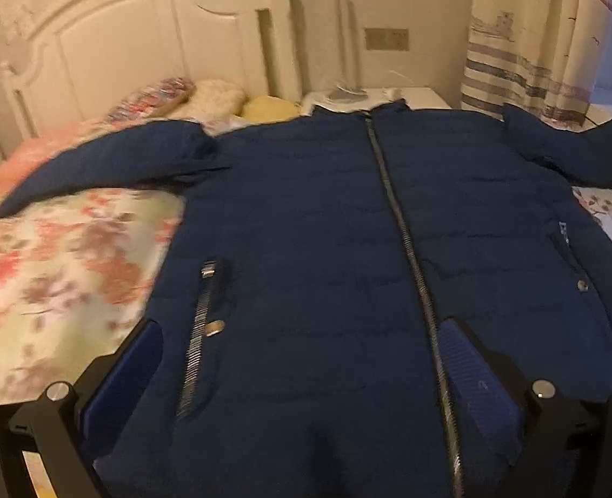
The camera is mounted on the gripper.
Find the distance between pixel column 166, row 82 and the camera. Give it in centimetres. 100.3 cm.
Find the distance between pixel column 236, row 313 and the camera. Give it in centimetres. 27.9 cm.
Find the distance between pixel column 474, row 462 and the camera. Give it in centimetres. 16.2 cm.
